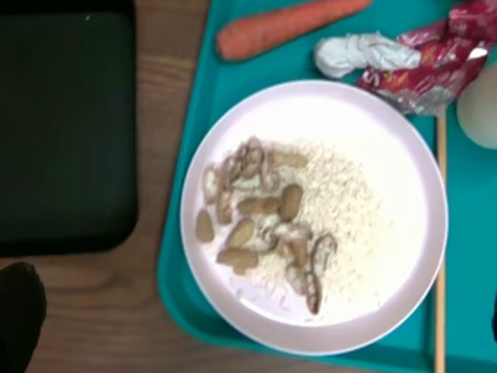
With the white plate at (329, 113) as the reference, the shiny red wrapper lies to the right in the picture.
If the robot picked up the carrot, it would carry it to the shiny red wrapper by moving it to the right in the frame.
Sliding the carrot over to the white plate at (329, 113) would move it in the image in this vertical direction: down.
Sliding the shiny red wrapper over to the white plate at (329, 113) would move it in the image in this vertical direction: down.
